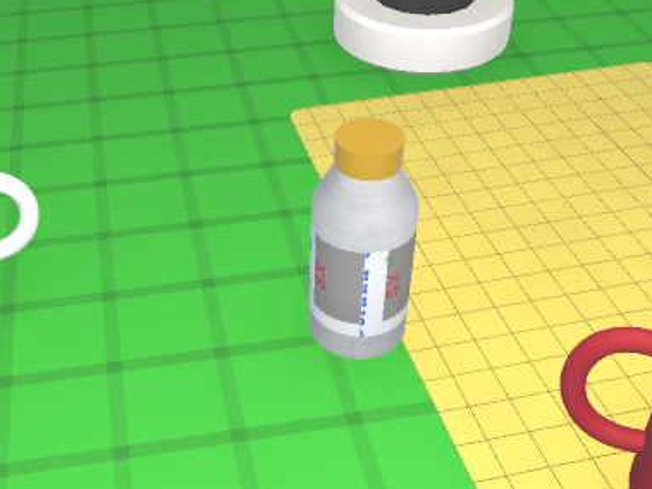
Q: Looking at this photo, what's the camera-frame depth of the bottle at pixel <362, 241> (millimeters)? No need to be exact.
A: 400 mm
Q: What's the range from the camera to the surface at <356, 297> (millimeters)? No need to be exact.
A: 420 mm
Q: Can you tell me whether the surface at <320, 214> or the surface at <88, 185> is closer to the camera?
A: the surface at <320, 214>
